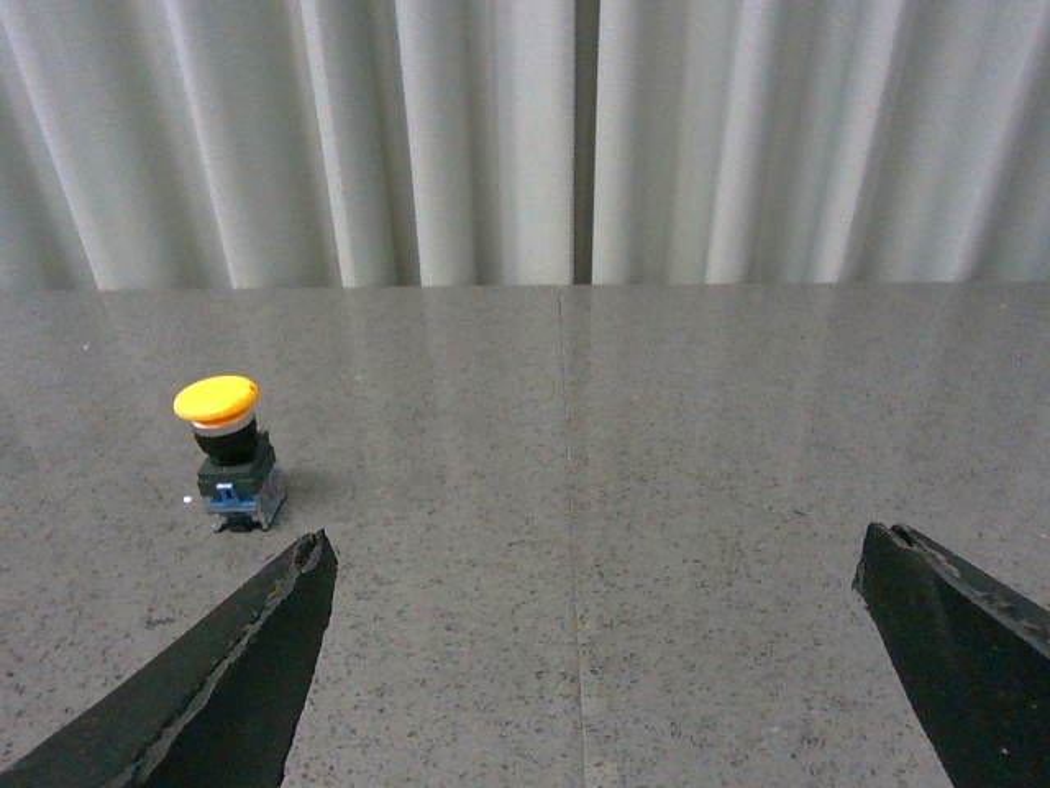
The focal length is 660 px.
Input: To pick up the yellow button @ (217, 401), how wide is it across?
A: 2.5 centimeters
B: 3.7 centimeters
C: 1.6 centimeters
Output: B: 3.7 centimeters
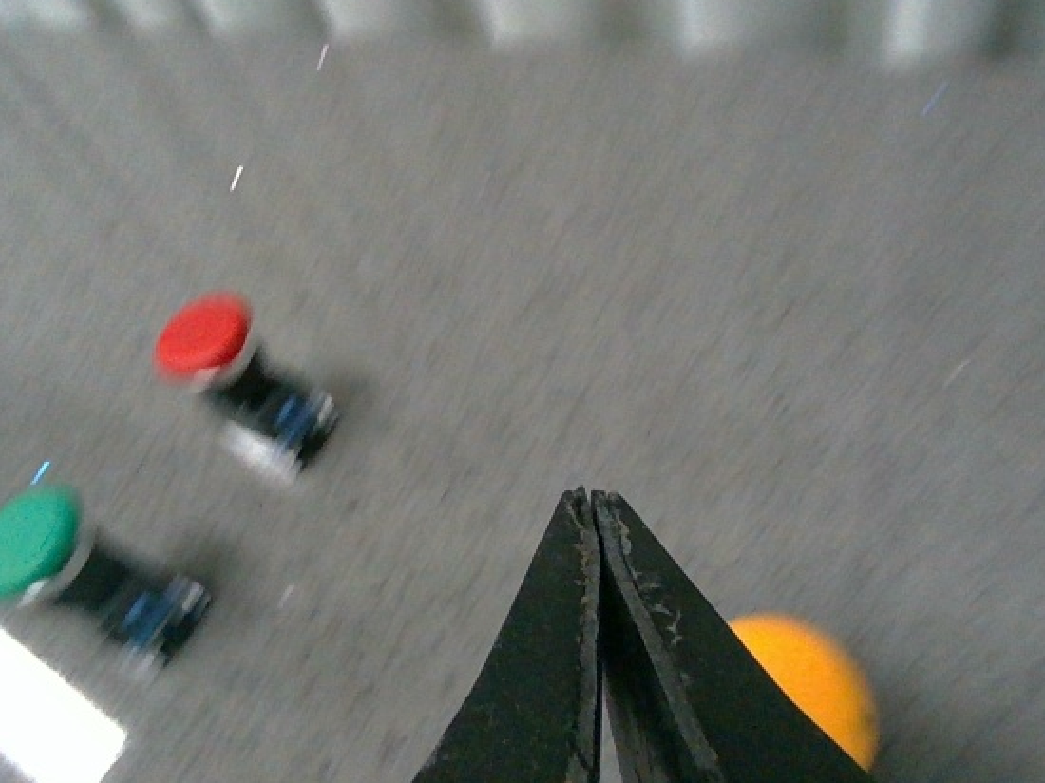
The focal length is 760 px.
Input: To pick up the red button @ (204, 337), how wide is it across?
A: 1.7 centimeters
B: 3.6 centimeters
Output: B: 3.6 centimeters
